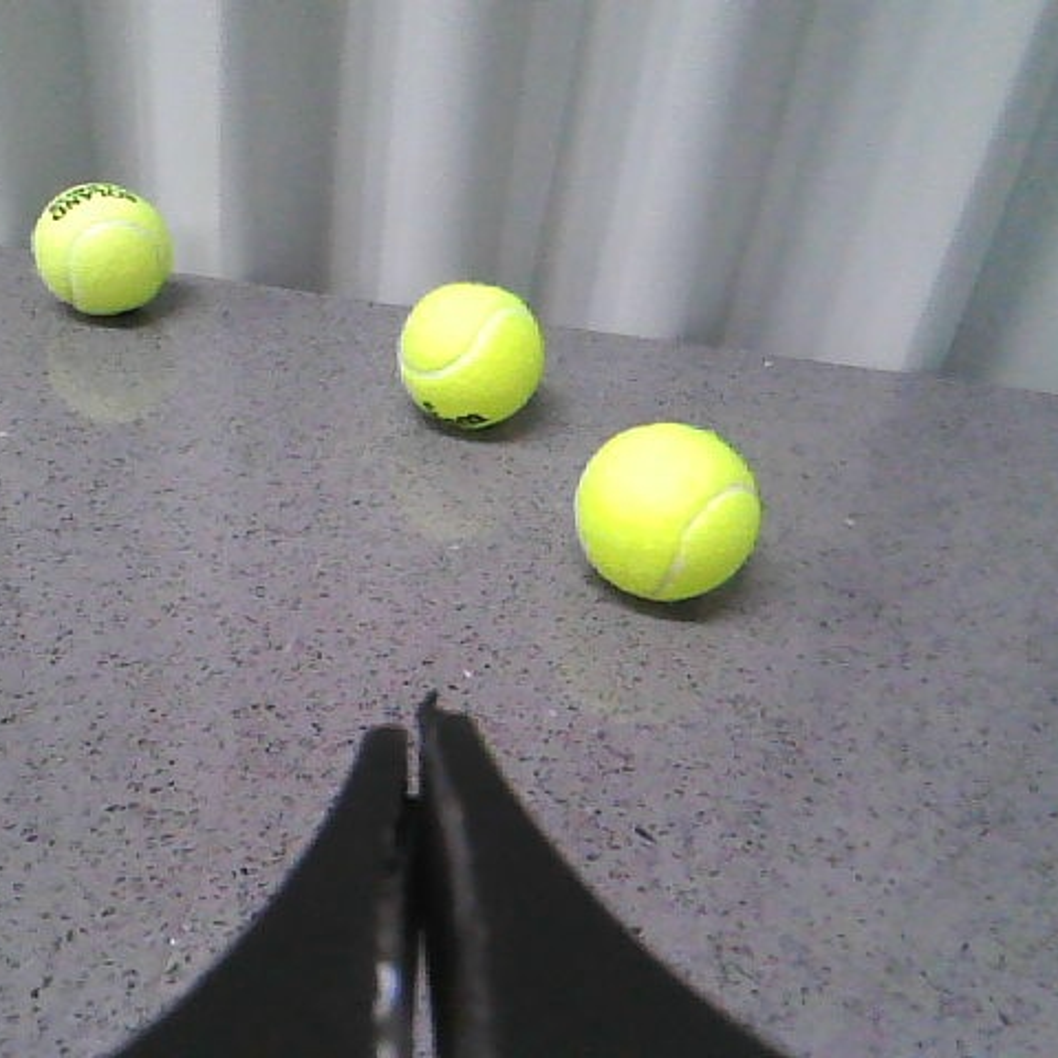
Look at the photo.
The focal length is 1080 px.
Side to side, the width of the tennis ball @ (x=664, y=497) is about 2.6 inches.
The estimated depth of the tennis ball @ (x=664, y=497) from the camera is 15.1 inches.
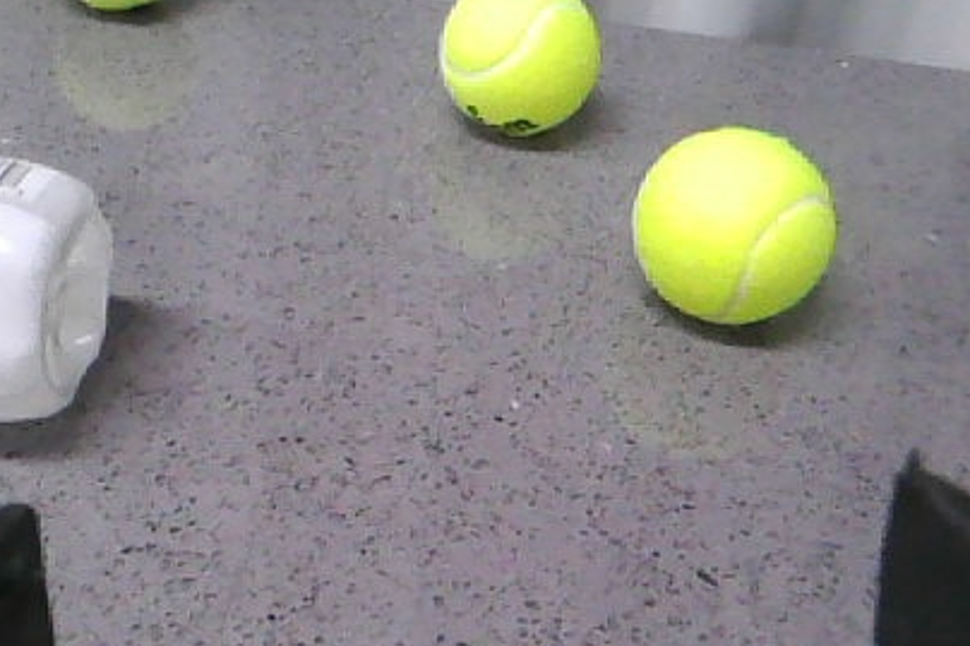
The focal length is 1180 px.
The estimated depth of the tennis ball @ (x=731, y=207) from the camera is 15.0 inches.
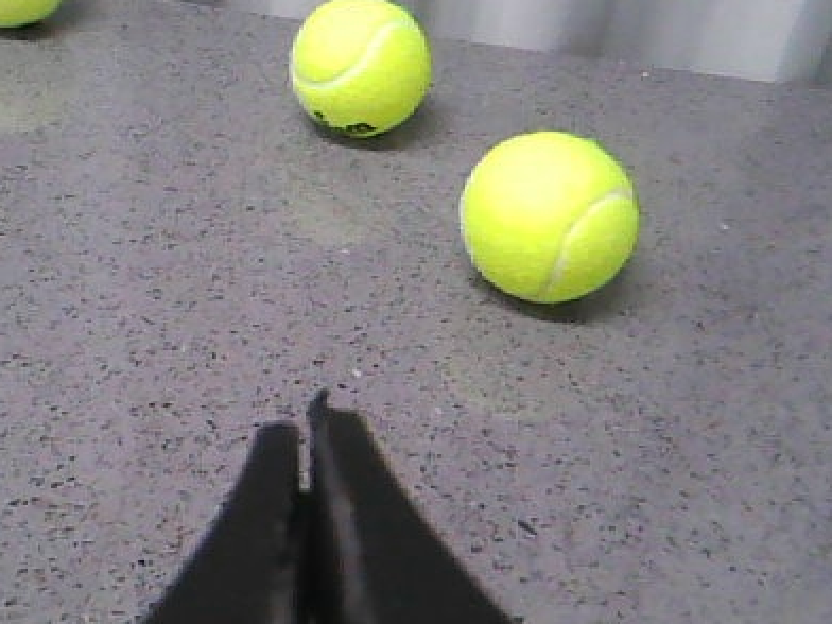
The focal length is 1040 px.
The estimated depth of the tennis ball @ (x=546, y=202) from the camera is 15.1 inches.
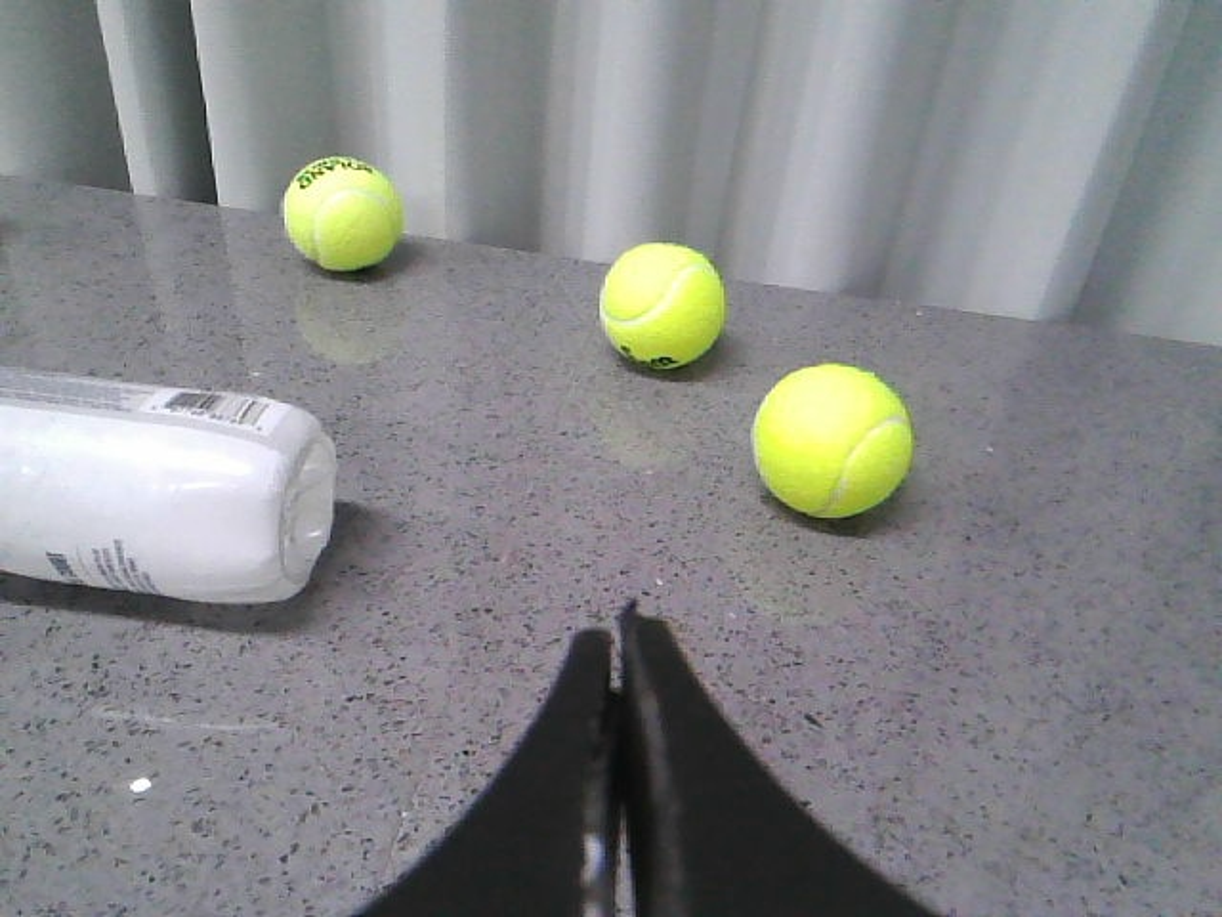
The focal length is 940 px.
The estimated depth of the tennis ball @ (x=829, y=430) from the camera is 15.1 inches.
